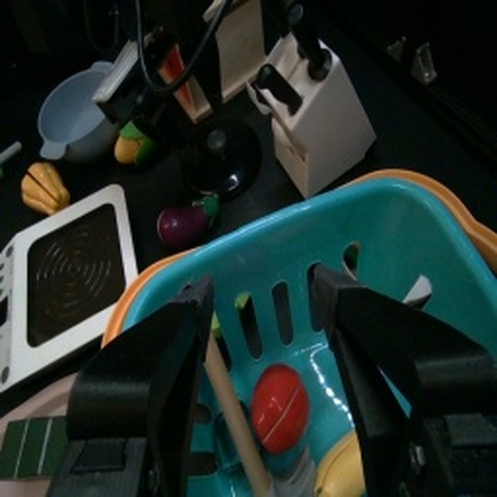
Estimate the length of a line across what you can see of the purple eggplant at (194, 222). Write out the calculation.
Actual span ≈ 6.0 cm
Edge pixels: (160, 233), (214, 216)
Span in the image = √((214 − 160)² + (233 − 216)²) = 57 px
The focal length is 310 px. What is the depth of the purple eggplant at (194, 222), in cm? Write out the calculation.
Depth = focal length × actual span / span in the image = 310 × 6.0 / 57 = 32.6 cm
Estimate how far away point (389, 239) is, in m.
0.23
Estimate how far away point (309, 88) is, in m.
0.27
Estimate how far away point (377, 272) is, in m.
0.25
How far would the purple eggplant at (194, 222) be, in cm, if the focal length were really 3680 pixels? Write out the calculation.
Depth = focal length × actual span / span in the image = 3680 × 6.0 / 57 = 387.4 cm
